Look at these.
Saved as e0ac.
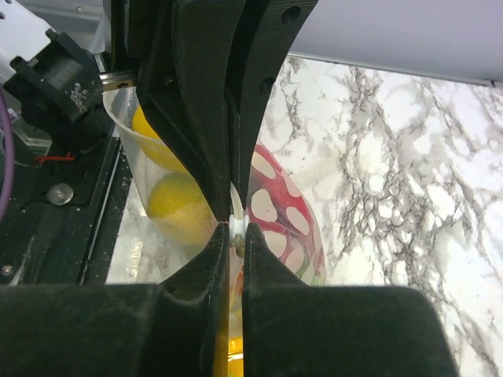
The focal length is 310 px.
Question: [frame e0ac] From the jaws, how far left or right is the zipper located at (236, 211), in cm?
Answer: left: 0.2 centimetres

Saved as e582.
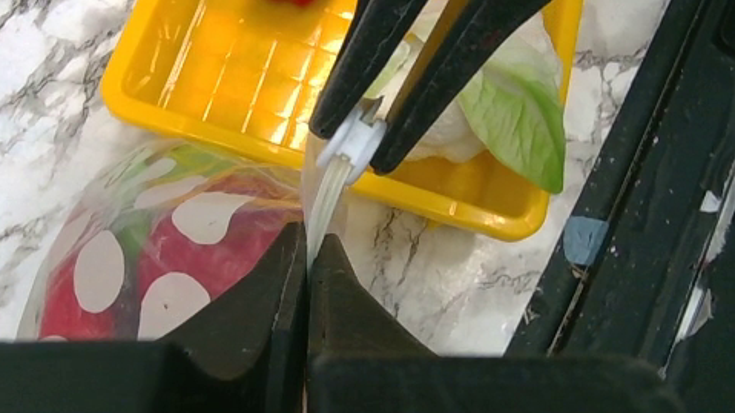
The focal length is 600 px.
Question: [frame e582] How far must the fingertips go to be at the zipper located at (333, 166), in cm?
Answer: 3.4 centimetres

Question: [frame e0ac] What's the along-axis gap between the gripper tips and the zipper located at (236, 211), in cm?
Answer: 1.2 centimetres

